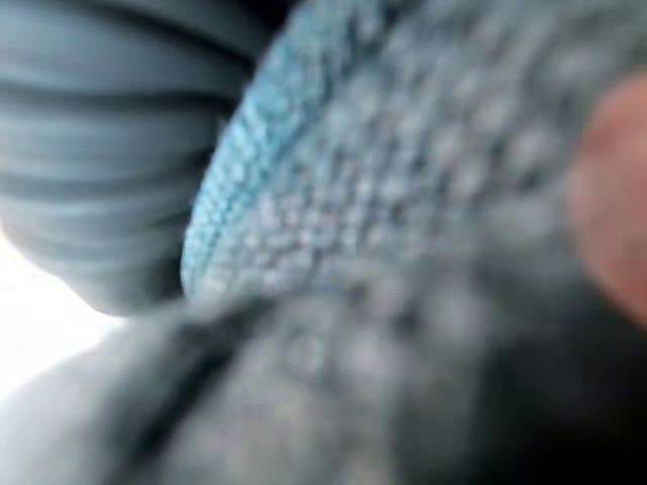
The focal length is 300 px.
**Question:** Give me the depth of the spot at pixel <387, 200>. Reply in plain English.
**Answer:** The depth of the spot at pixel <387, 200> is 9.6 centimeters.

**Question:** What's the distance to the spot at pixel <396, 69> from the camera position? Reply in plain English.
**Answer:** In camera coordinates, the spot at pixel <396, 69> has a depth of 6.6 centimeters.

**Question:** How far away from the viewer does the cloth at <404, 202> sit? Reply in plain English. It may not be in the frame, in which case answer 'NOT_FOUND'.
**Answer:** The camera depth at the cloth at <404, 202> is 9.4 centimeters.

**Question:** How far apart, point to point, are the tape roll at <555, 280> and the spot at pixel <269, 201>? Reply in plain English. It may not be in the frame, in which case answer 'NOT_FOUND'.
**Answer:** NOT_FOUND

